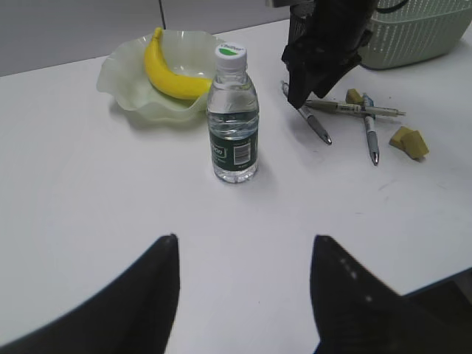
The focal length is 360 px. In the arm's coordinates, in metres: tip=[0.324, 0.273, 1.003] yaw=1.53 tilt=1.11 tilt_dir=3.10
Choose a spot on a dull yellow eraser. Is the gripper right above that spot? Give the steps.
Dull yellow eraser: at (415, 147)
Going straight down, the gripper lands: below the picture
Gap right in the picture ≈ 0.219 m
Gap up in the picture ≈ 0.272 m
Picture right, in the arm's axes = (cos(yaw), sin(yaw)) = (cos(1.53), sin(1.53)) = (0.041, 0.999)
Picture up, in the arm's axes = (-sin(yaw), cos(yaw)) = (-0.999, 0.041)
Move = gap right × picture right + gap up × picture up = 0.219 × (0.041, 0.999) + 0.272 × (-0.999, 0.041) = (-0.263, 0.230) m
New position = tip + move = (0.324, 0.273) + (-0.263, 0.230) = (0.061, 0.503) m
Length of the move = √((-0.263)² + 0.230²) = 0.349 m
Lined up (within 0.02 m)? 0.349 ≥ 0.02, so no
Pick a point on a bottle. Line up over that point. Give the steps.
Bottle: at (231, 103)
Going straight down, the gripper lands: below the picture
Gap right in the picture ≈ -0.010 m
Gap up in the picture ≈ 0.239 m
Picture right, in the arm's axes = (cos(yaw), sin(yaw)) = (cos(1.53), sin(1.53)) = (0.041, 0.999)
Picture up, in the arm's axes = (-sin(yaw), cos(yaw)) = (-0.999, 0.041)
Move = gap right × picture right + gap up × picture up = -0.010 × (0.041, 0.999) + 0.239 × (-0.999, 0.041) = (-0.239, 0.000) m
New position = tip + move = (0.324, 0.273) + (-0.239, 0.000) = (0.085, 0.273) m
Length of the move = √((-0.239)² + 0.000²) = 0.239 m
Lined up before moving (within 0.02 m)? 0.239 ≥ 0.02, so no
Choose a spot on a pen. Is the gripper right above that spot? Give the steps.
Pen: at (313, 123)
Going straight down, the gripper lands: below the picture
Gap right in the picture ≈ 0.104 m
Gap up in the picture ≈ 0.332 m
Picture right, in the arm's axes = (cos(yaw), sin(yaw)) = (cos(1.53), sin(1.53)) = (0.041, 0.999)
Picture up, in the arm's axes = (-sin(yaw), cos(yaw)) = (-0.999, 0.041)
Move = gap right × picture right + gap up × picture up = 0.104 × (0.041, 0.999) + 0.332 × (-0.999, 0.041) = (-0.327, 0.118) m
New position = tip + move = (0.324, 0.273) + (-0.327, 0.118) = (-0.003, 0.391) m
Length of the move = √((-0.327)² + 0.118²) = 0.348 m
Lined up (within 0.02 m)? 0.348 ≥ 0.02, so no
